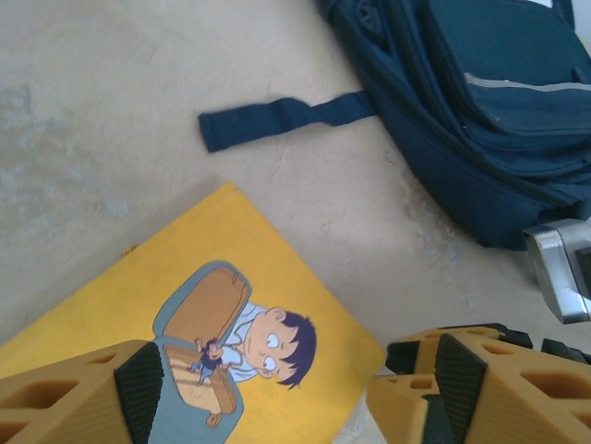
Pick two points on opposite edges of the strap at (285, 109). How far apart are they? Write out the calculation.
Actual size: about 2.3 cm
Opposite edges: (283, 98), (290, 130)
Apparent size = sqrt((290 - 283)^2 + (130 - 98)^2) = 33 px
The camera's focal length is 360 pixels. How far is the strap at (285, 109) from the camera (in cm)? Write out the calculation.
Depth = focal length * actual size / apparent size = 360 * 2.3 / 33 = 25.1 cm
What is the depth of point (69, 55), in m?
0.21
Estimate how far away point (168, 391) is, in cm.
17.2
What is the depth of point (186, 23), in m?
0.25
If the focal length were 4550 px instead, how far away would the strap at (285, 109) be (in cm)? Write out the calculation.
Depth = focal length * actual size / apparent size = 4550 * 2.3 / 33 = 317.1 cm
